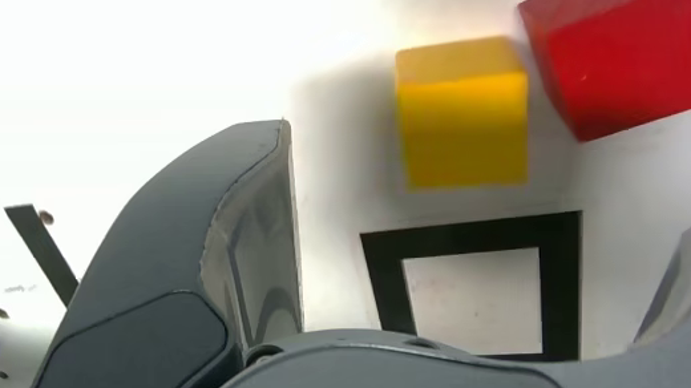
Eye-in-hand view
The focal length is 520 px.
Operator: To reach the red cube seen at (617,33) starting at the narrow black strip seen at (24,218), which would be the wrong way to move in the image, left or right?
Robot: left
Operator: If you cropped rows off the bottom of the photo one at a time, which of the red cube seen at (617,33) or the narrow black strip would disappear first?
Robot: the narrow black strip
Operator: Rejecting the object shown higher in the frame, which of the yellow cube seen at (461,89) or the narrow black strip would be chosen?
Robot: the narrow black strip
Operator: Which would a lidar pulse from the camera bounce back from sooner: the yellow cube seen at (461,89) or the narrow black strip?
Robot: the yellow cube
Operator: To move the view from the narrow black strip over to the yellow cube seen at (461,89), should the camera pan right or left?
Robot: right
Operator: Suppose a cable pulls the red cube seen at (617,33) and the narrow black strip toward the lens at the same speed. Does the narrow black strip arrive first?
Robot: no
